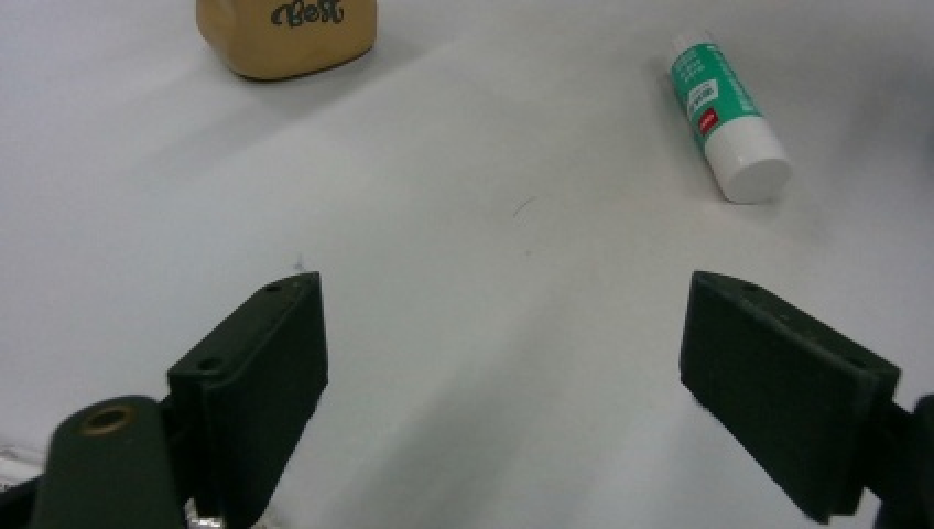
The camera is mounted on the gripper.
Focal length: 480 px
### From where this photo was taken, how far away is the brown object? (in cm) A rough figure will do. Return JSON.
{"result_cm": 21}

